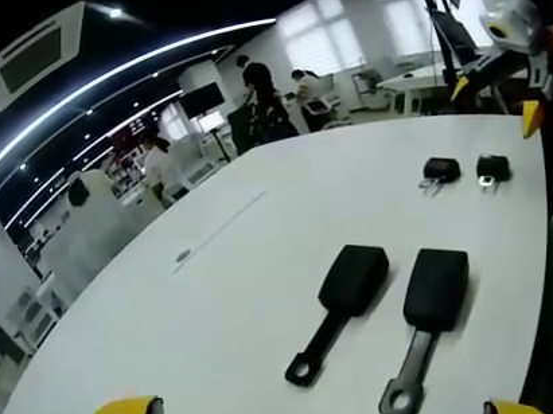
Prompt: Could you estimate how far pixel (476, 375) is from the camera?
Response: 14.3 centimetres

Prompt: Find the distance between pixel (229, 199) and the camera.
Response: 76.2 centimetres

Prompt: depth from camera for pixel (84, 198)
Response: 178.1 centimetres

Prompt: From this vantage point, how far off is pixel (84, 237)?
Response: 160.3 centimetres

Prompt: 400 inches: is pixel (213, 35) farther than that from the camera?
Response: no

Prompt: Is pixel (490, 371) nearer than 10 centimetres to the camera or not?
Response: no

